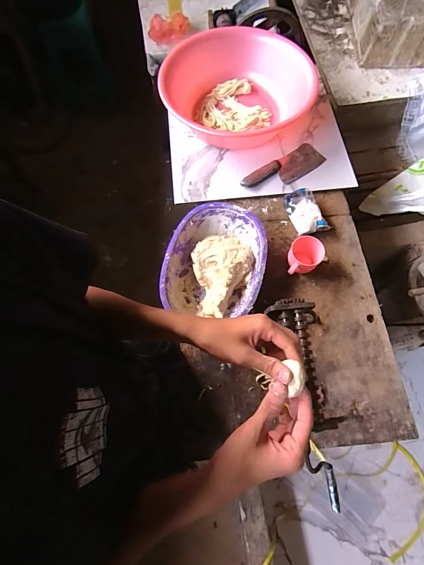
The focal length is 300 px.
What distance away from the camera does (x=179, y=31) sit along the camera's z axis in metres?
1.34

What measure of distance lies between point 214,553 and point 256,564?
27.9 centimetres

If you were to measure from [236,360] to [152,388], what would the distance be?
0.20 m

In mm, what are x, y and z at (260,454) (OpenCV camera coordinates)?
(51, 182, 318)

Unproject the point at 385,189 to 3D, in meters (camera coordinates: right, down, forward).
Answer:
(0.652, -0.349, 1.132)

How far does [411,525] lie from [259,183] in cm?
153.9

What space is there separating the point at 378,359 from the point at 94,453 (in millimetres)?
608

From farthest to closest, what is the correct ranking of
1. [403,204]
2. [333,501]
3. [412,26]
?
[412,26] → [403,204] → [333,501]

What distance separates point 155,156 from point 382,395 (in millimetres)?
1674

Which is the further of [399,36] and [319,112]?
[399,36]

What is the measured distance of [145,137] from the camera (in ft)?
5.87

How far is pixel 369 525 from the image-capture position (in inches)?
49.73

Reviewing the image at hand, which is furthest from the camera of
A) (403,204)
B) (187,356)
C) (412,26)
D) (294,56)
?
(412,26)

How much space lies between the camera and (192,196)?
80.0 centimetres

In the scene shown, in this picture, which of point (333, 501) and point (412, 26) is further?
point (412, 26)

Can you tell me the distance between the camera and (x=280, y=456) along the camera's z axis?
0.32 meters

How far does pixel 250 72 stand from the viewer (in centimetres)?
90.8

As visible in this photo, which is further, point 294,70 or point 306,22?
point 306,22

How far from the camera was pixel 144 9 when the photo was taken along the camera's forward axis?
1491 mm

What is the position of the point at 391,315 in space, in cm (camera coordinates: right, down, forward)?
(66.2, 12.2, 111.4)

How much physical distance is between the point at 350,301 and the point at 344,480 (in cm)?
104.1

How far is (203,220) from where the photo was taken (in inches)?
29.09

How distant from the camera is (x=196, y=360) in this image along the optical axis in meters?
0.67
